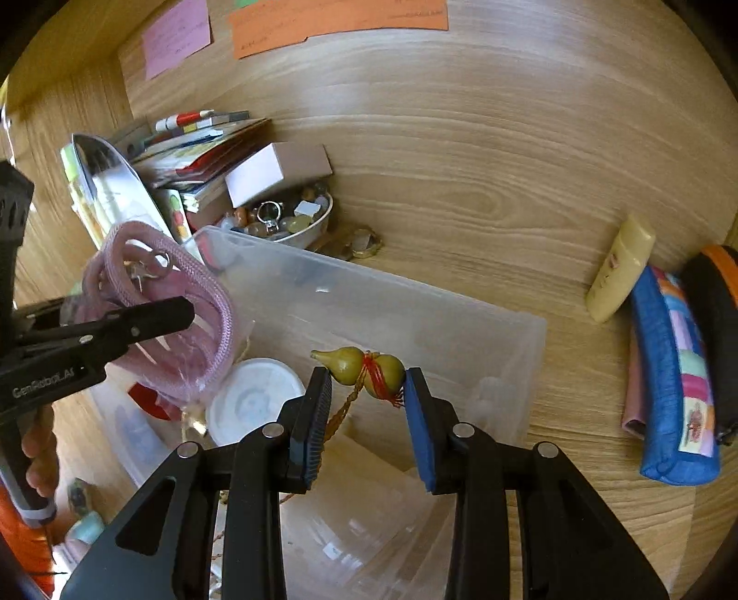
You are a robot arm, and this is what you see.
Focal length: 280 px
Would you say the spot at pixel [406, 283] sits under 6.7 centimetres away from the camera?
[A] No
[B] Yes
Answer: A
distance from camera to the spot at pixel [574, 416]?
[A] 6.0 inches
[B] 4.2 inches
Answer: A
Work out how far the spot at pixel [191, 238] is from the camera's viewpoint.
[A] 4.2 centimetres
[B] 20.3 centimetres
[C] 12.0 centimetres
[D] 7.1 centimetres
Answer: B
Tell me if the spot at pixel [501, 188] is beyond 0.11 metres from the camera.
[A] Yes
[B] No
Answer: A
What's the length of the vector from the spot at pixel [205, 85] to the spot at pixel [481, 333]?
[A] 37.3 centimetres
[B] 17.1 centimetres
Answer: A
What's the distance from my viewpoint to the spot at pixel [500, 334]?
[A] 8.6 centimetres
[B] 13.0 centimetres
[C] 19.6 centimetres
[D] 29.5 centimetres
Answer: B
